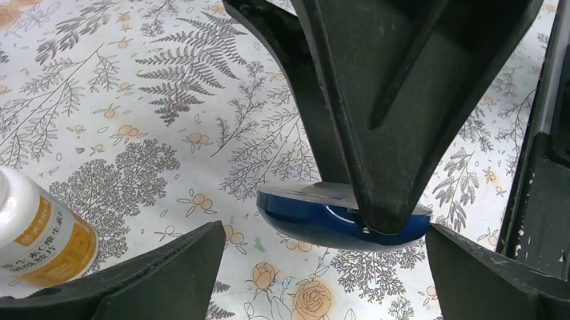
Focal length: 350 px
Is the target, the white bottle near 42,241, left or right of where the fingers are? left
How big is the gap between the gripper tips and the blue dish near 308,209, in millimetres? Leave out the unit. 36
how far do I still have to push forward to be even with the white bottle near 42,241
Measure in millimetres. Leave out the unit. 17
